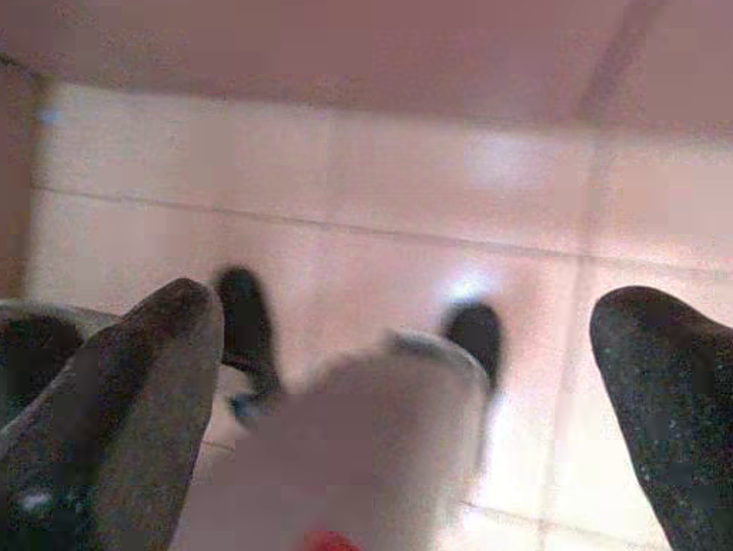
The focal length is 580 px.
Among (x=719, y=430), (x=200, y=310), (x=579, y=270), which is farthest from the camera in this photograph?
(x=579, y=270)

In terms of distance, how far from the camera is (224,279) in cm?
69.8

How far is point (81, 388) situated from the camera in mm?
66

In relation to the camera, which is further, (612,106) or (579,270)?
(579,270)

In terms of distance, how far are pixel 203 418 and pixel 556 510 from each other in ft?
2.032

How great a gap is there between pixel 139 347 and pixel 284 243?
617 millimetres

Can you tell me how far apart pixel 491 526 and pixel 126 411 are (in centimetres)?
65.5

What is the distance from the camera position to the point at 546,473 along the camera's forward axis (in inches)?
24.34

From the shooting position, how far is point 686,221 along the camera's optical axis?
58.0cm

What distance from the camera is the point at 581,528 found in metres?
0.615

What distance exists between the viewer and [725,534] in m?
0.066

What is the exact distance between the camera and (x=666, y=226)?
0.584m

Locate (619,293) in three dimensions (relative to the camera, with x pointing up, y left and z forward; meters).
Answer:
(-0.003, -0.043, 0.098)

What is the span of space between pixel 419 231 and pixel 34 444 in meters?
0.596

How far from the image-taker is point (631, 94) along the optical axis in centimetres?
44.9

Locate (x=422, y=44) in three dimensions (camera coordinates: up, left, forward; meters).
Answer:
(0.167, -0.040, 0.415)

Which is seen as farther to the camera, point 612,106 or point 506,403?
point 506,403

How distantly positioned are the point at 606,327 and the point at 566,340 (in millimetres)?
547

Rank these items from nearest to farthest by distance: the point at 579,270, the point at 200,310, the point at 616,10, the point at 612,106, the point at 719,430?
the point at 719,430 < the point at 200,310 < the point at 616,10 < the point at 612,106 < the point at 579,270

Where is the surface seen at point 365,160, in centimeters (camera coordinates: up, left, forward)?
(13.1, 0.2, 65.5)

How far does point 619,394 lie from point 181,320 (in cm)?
6.9

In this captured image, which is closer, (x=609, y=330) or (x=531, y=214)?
(x=609, y=330)

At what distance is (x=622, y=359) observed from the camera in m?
0.090
